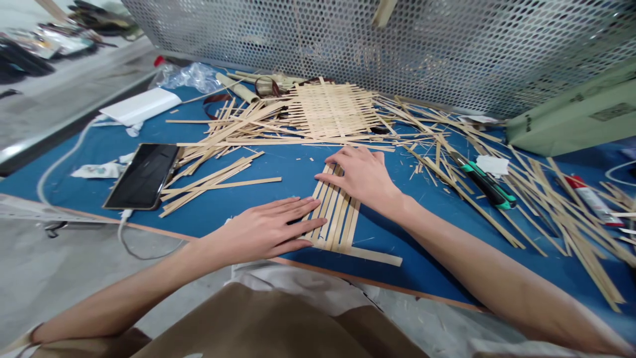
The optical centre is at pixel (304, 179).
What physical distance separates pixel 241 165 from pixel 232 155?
44mm

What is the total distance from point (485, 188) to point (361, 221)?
0.28 metres

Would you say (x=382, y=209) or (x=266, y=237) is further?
(x=382, y=209)

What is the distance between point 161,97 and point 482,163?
0.76m

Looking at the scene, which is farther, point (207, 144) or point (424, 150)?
point (424, 150)

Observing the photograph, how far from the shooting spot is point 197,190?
0.28 metres

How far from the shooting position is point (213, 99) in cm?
37.7

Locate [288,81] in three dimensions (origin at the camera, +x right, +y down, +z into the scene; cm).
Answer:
(-4.2, -34.8, 41.9)

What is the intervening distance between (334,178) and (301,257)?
0.17m

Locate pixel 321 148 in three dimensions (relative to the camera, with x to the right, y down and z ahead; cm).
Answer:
(3.9, -9.0, 34.7)

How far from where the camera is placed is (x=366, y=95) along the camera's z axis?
0.39 meters

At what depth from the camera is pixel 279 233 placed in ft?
0.65

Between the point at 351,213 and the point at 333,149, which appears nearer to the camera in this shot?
the point at 351,213

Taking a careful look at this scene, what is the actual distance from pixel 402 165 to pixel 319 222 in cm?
24.9

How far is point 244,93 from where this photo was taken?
38.5 centimetres

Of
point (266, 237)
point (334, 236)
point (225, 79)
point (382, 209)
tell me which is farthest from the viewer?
point (225, 79)

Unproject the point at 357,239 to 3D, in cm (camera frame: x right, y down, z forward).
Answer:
(8.6, 12.9, 25.4)

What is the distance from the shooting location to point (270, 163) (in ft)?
1.05

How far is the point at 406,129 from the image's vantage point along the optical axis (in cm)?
40.5

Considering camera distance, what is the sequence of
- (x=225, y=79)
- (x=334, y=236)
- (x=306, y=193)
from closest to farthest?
(x=334, y=236), (x=306, y=193), (x=225, y=79)

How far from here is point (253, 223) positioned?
206 millimetres

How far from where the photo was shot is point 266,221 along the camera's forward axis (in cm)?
20.9

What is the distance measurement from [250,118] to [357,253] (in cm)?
40.7
